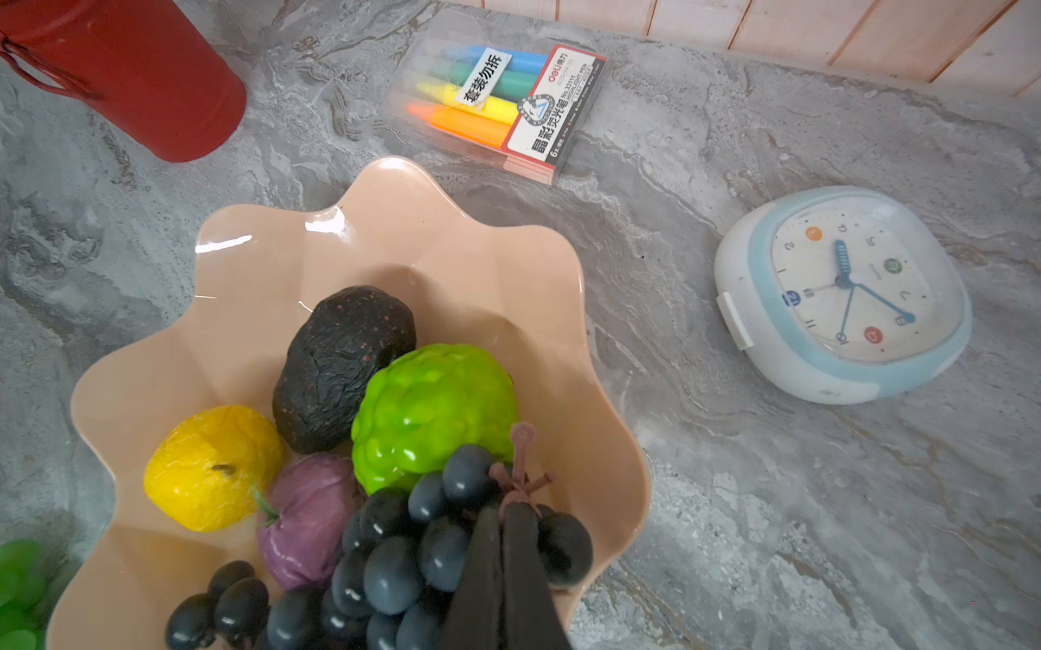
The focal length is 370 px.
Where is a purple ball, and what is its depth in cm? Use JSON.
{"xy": [307, 518], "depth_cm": 15.1}
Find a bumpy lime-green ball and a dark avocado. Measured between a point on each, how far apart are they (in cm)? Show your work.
Bumpy lime-green ball: pixel (435, 410), depth ≈ 13.9 cm
Dark avocado: pixel (340, 366), depth ≈ 17.0 cm
Offset across the image ≈ 5.0 cm
Depth offset = 17.0 - 13.9 = 3.1 cm
Total distance = √(offset across the image² + depth offset²) = √(5.0² + 3.1²) = 5.9 cm
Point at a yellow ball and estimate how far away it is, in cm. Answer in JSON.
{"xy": [212, 467], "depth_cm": 14.6}
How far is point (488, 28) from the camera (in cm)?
28.5
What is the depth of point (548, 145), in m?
0.24
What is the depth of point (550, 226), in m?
0.24
